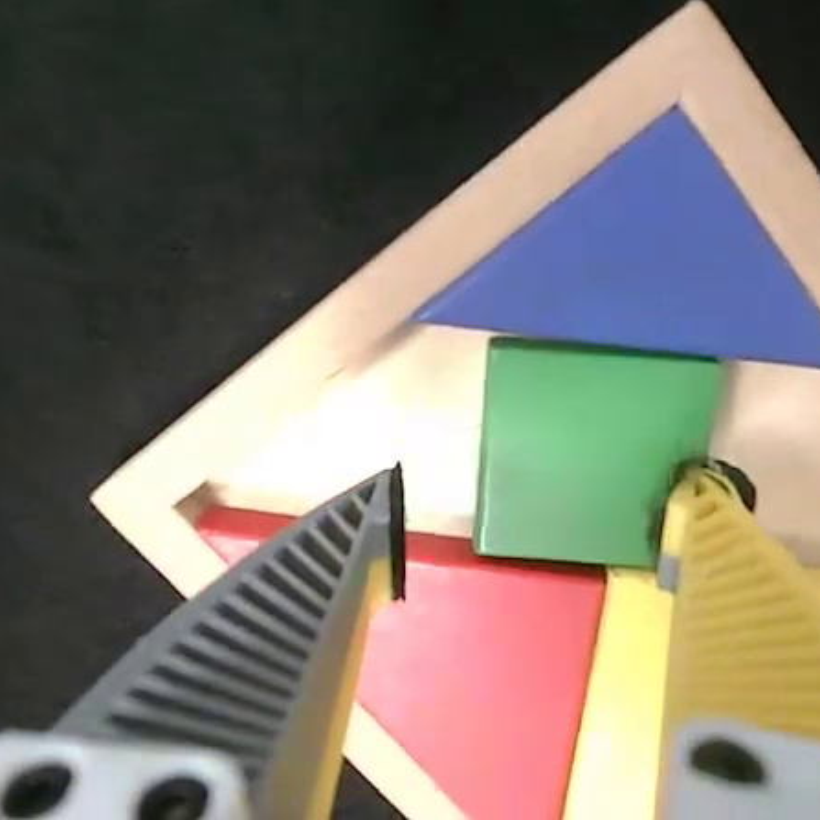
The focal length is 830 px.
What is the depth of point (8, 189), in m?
0.128
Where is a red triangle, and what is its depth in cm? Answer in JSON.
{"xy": [474, 664], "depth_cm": 14.5}
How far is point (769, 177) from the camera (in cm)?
11.4
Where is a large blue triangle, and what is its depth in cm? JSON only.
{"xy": [653, 259], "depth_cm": 12.0}
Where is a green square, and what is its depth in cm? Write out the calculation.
Location: (587, 424)
Endpoints: (482, 444), (673, 465)
Apparent size = √((673 − 482)² + (465 − 444)²) = 192 px
True size ≈ 3.0 cm
Distance = focal length × true size / apparent size = 830 × 3.0 / 192 = 13.0 cm
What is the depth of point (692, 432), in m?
0.129
